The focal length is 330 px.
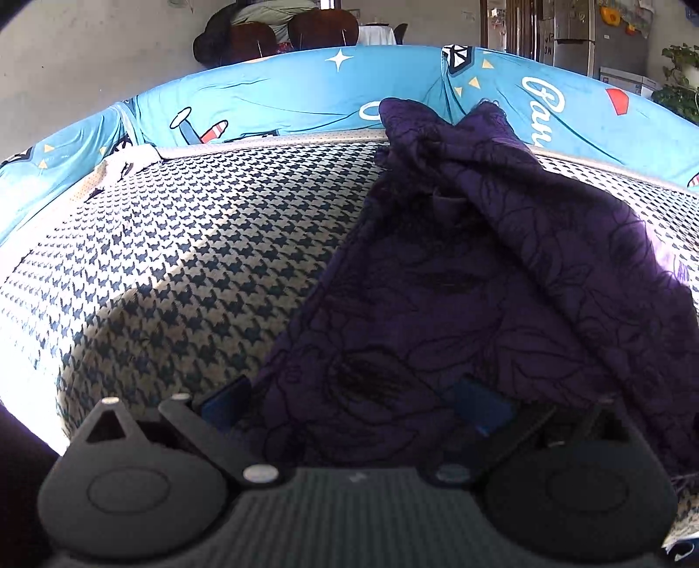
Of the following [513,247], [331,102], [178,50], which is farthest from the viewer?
[178,50]

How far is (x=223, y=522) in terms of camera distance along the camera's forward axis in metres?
0.045

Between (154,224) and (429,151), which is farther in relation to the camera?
(154,224)

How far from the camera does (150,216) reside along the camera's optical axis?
347 millimetres

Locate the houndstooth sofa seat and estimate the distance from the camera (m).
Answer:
[196,262], 0.266 m

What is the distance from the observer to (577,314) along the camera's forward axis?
17.0cm

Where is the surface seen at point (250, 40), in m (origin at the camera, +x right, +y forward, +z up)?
(-0.534, 1.183, 1.319)

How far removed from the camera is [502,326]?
177 millimetres

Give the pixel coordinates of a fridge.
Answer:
(581, 39)

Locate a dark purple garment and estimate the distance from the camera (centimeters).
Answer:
(480, 271), 21.6 centimeters

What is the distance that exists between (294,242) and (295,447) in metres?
0.191

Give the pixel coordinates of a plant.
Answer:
(682, 78)

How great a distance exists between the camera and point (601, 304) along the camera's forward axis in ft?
0.545

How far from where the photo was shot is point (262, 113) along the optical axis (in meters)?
0.513

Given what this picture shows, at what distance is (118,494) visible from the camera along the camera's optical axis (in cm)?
4.3

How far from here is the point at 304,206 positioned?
1.090 feet

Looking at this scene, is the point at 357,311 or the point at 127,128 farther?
the point at 127,128

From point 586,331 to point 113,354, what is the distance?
0.322m

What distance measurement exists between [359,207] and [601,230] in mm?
227

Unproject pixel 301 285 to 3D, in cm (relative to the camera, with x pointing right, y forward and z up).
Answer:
(-4.0, 23.4, 1.2)

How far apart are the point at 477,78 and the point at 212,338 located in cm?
54.4
